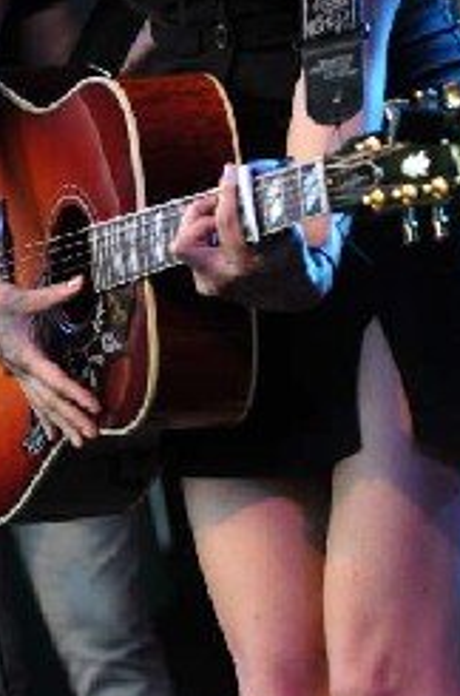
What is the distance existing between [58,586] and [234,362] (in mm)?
2126

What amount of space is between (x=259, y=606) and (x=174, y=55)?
0.59 meters

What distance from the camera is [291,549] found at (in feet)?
14.2

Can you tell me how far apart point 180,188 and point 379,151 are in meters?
0.56

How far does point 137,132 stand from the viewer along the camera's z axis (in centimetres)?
439

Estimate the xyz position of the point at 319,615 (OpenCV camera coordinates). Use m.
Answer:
(0.08, 0.25, 4.35)

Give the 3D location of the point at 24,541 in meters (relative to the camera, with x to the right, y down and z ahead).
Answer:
(-0.29, 0.27, 6.45)

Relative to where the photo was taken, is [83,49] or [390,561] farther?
[83,49]

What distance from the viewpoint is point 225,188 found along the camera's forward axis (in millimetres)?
3991

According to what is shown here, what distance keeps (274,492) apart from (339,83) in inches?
17.8

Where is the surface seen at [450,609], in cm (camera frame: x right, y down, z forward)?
(20, 24, 426)

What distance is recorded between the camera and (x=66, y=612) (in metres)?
6.38

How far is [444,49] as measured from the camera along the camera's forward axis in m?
4.47

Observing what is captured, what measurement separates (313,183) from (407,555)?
1.50 ft

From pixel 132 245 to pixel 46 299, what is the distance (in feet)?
0.69

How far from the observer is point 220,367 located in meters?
4.29

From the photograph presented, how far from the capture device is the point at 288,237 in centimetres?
395

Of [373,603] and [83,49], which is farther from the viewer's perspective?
[83,49]

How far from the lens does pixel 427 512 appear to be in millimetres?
4234

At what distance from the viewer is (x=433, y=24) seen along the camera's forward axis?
14.7 ft
